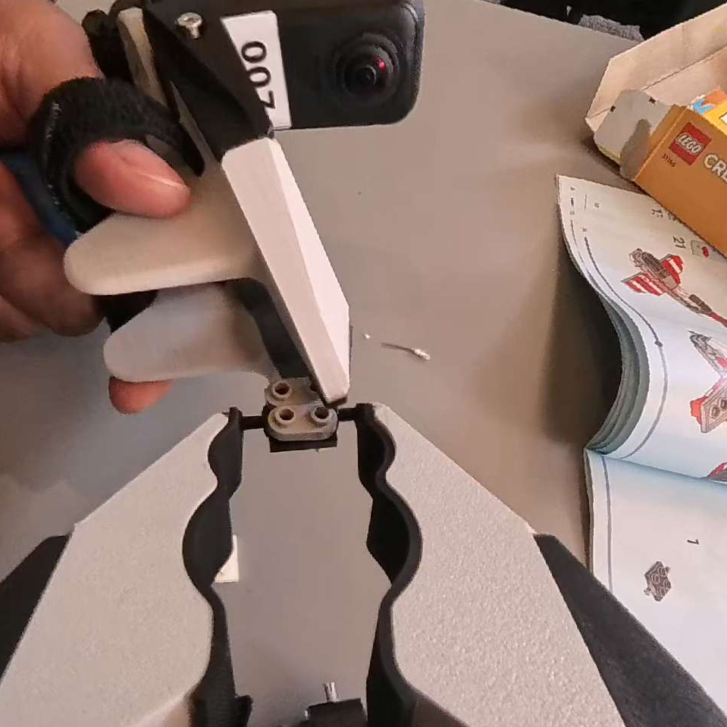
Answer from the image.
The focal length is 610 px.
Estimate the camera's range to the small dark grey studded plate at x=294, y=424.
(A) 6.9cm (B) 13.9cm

(B) 13.9cm

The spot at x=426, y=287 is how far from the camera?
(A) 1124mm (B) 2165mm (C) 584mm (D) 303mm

(D) 303mm

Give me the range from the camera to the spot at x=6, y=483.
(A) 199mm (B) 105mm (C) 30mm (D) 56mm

(A) 199mm

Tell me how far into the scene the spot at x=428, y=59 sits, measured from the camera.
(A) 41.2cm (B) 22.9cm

(A) 41.2cm

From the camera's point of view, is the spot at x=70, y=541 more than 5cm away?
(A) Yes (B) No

(A) Yes

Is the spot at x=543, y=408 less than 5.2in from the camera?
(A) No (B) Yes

(A) No

